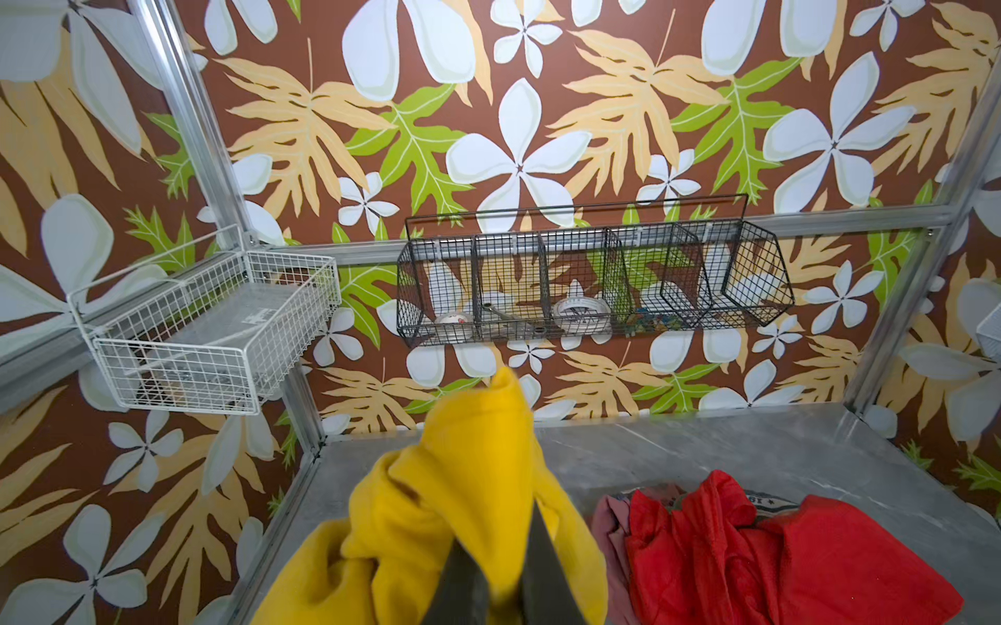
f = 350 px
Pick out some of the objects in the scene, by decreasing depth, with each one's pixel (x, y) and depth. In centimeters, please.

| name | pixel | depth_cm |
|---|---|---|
| black wire basket | [630, 279] | 65.2 |
| white tape roll | [574, 316] | 55.6 |
| mauve cloth | [609, 524] | 50.8 |
| white wire basket | [222, 335] | 45.7 |
| red cloth | [706, 562] | 41.1 |

